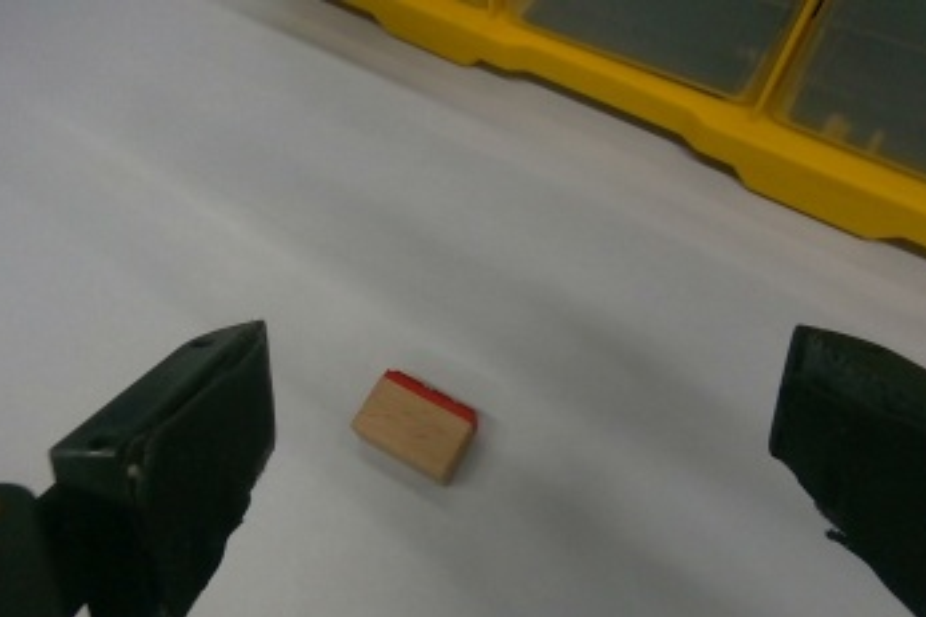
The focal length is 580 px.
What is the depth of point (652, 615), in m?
0.173
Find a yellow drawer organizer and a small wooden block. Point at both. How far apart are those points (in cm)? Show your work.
Yellow drawer organizer: at (855, 100), depth ≈ 19.7 cm
Small wooden block: at (414, 423), depth ≈ 18.9 cm
Gap across the image ≈ 18.5 cm
Depth gap = 19.7 − 18.9 = 0.8 cm
Distance = √(gap across the image² + depth gap²) = √(18.5² + 0.8²) = 18.5 cm
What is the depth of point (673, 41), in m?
0.223
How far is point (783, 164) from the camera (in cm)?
22.0
